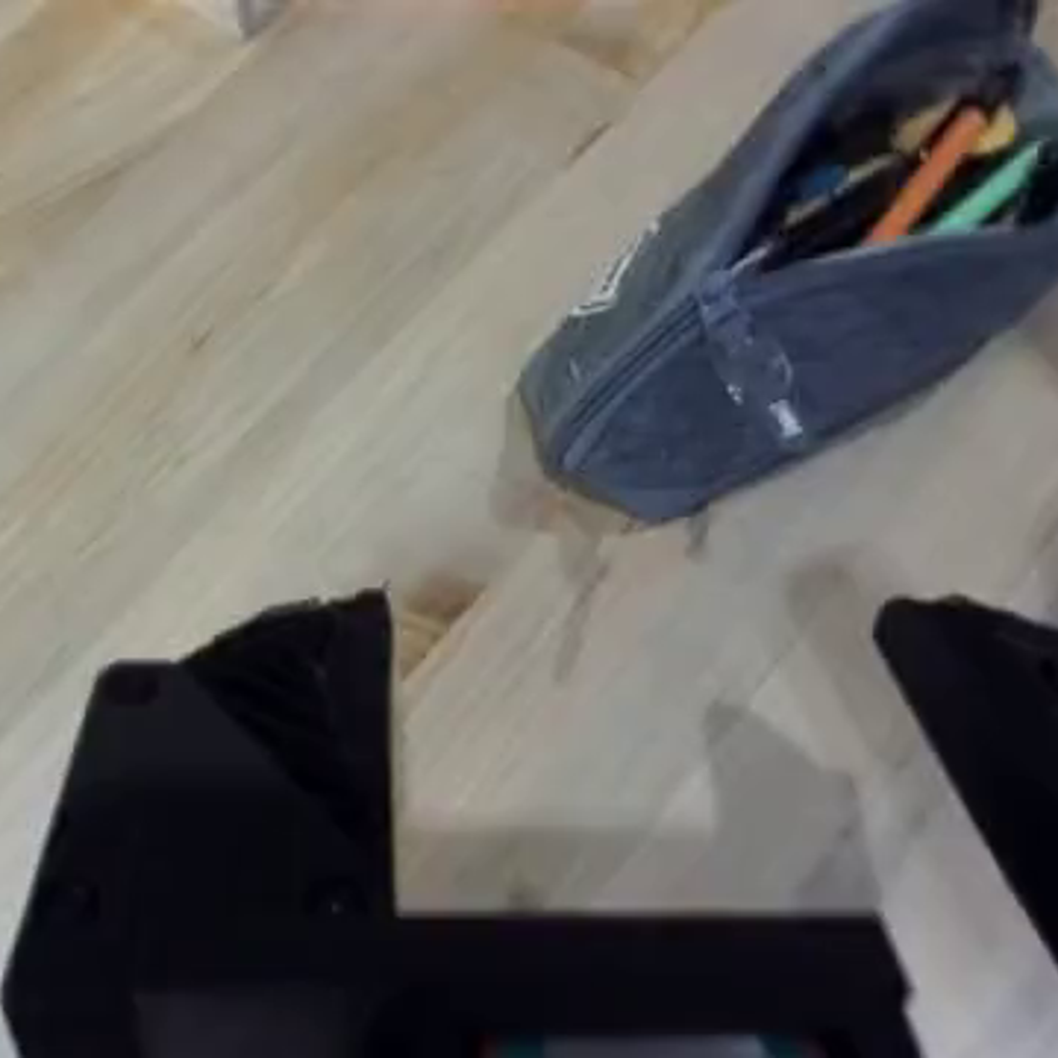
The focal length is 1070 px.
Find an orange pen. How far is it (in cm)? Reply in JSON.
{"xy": [933, 177], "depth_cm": 36.9}
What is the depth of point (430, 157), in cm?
43.3
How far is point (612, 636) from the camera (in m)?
0.36
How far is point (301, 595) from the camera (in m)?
0.37
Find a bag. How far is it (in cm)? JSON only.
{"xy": [821, 289], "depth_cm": 30.8}
